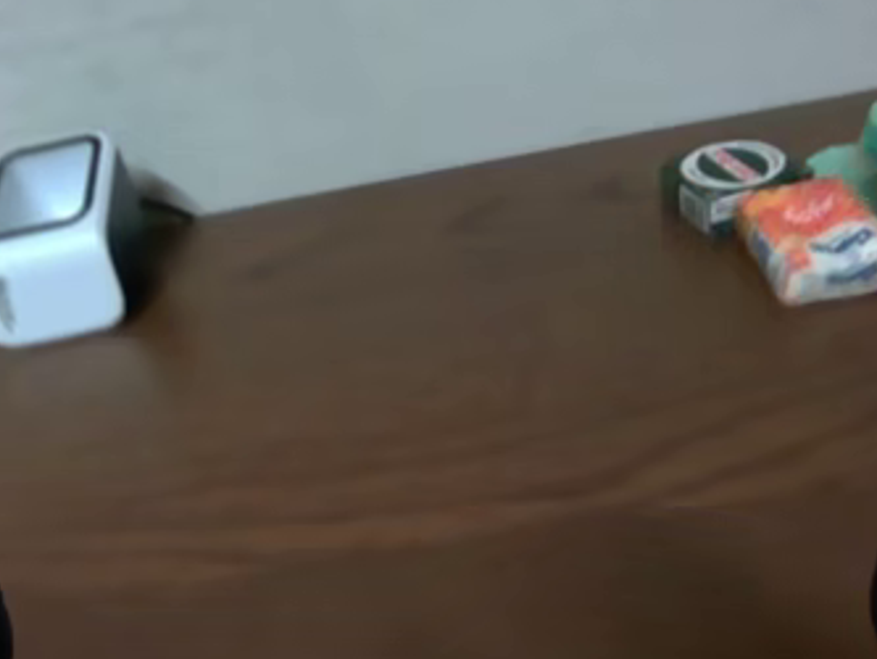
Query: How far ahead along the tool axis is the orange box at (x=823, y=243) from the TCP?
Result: about 30 cm
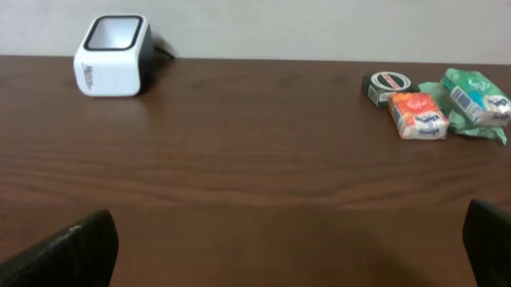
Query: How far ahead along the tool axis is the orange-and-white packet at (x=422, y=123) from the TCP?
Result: about 29 cm
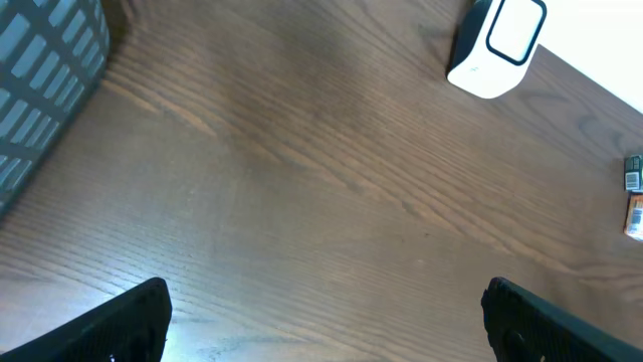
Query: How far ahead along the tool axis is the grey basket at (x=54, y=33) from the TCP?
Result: about 15 cm
